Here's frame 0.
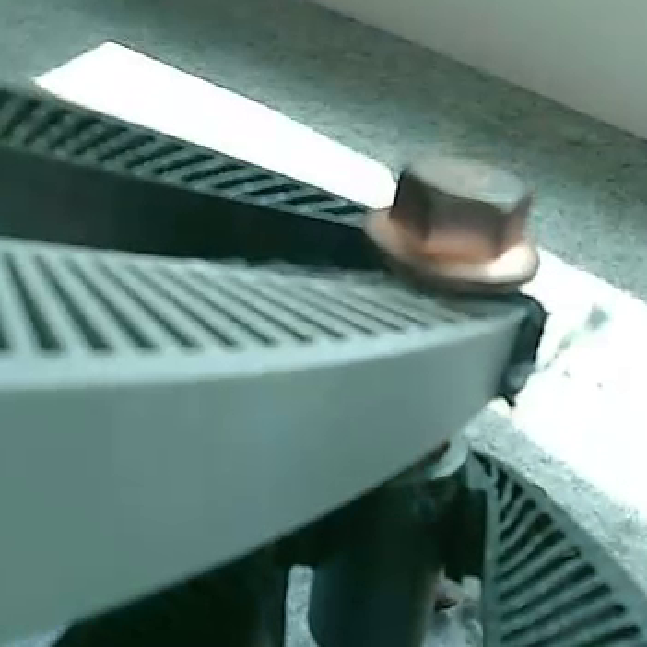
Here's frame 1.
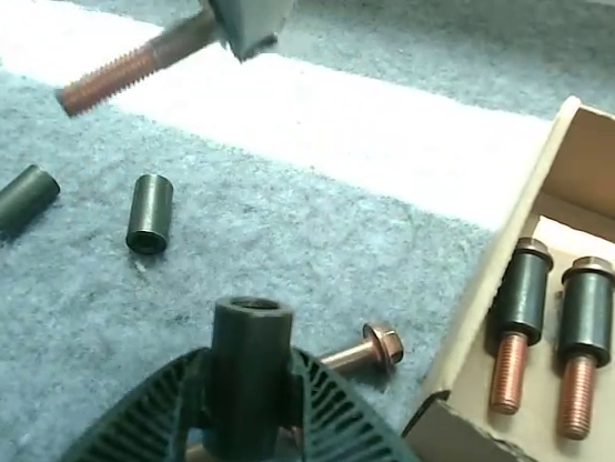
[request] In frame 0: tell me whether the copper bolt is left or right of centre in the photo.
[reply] right
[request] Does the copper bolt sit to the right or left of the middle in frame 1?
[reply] left
